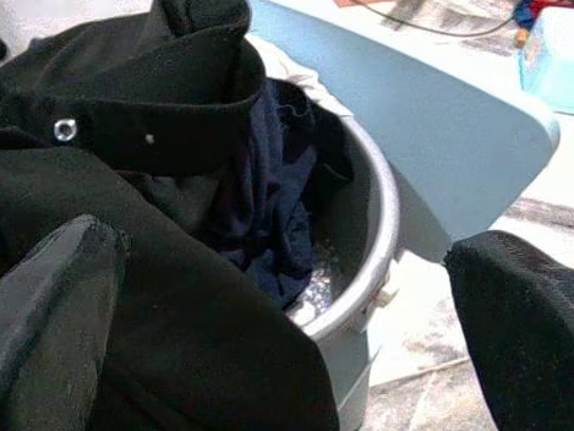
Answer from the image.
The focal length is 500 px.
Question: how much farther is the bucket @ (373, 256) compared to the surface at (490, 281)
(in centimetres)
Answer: 26.8 cm

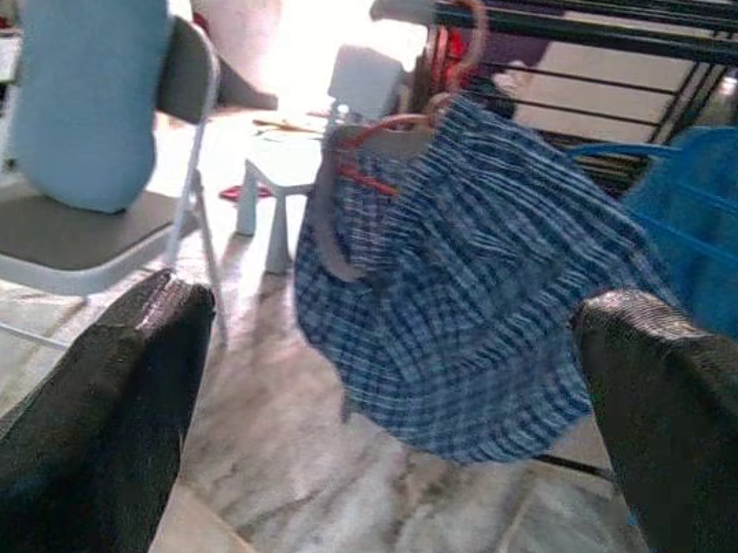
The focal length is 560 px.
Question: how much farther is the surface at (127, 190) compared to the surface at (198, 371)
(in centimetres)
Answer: 84.1 cm

